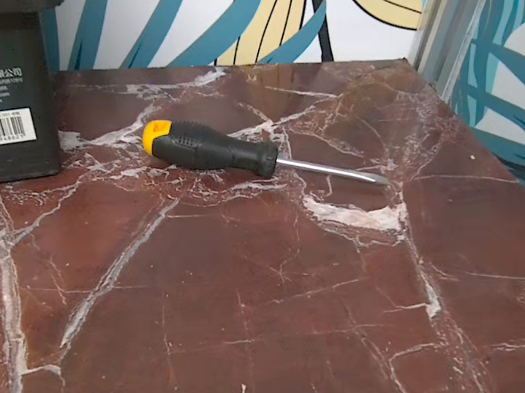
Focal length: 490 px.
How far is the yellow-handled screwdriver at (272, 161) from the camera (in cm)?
32.4
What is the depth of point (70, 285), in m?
0.256
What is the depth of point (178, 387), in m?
0.221
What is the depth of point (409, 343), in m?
0.245
